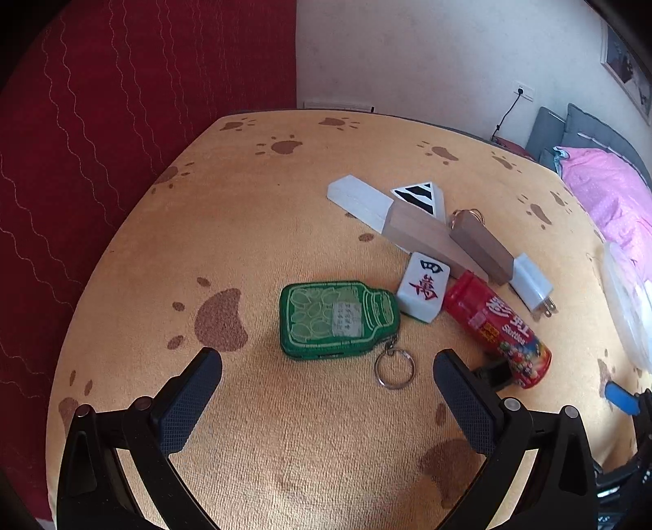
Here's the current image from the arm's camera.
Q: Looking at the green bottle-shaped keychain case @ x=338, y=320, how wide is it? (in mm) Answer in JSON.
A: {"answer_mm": 43}
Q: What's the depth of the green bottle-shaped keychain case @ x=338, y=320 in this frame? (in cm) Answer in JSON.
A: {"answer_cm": 13.1}
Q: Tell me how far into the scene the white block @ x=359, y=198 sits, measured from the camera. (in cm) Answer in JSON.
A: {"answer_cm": 19.9}
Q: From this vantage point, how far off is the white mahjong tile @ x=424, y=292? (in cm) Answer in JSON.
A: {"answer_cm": 14.3}
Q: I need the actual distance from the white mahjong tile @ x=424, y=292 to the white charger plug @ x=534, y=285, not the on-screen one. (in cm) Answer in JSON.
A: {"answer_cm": 10.6}
